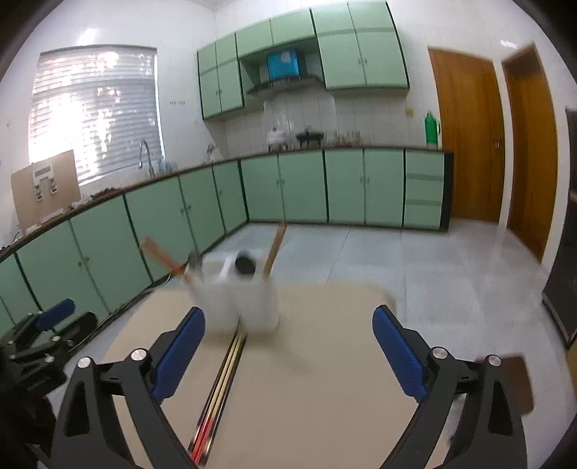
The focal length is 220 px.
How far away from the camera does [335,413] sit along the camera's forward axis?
0.21m

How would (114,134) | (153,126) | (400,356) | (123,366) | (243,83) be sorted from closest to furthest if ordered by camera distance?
(123,366)
(400,356)
(114,134)
(153,126)
(243,83)

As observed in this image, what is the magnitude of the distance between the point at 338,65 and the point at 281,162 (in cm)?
114.2

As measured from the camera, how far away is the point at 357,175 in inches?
72.10

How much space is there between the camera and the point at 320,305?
413 millimetres

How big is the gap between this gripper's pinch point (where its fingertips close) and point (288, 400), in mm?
201

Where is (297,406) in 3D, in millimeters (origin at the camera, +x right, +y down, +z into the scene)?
(11, 207, 231)

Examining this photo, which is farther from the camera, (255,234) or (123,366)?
(255,234)

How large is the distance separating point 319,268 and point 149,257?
1216mm

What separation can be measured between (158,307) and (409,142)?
98.77 inches

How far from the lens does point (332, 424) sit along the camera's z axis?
0.653ft

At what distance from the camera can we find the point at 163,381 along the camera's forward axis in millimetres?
62

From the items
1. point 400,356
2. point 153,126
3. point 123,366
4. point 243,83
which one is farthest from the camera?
point 243,83

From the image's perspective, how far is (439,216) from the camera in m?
1.65

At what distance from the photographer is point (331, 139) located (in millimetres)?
1905

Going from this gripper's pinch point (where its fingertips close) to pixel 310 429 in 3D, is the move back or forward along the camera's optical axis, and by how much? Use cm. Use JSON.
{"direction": "forward", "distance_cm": 6.8}

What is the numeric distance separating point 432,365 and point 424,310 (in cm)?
115.6

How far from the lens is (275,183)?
7.200ft

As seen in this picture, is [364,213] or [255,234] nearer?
[364,213]

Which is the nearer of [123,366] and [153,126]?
[123,366]

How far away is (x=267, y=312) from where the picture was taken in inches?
13.58

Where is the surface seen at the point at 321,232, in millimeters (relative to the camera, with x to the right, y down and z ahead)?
(304, -118, 2053)

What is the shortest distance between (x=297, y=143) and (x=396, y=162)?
124.7cm

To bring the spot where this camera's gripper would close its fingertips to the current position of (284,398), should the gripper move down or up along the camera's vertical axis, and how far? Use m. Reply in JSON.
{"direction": "down", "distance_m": 0.167}

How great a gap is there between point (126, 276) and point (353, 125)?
2.52 meters

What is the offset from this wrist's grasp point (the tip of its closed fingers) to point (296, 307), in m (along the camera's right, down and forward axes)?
(0.014, 0.083, 0.286)

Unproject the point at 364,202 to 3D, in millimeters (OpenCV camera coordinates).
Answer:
(695, -391, 1912)
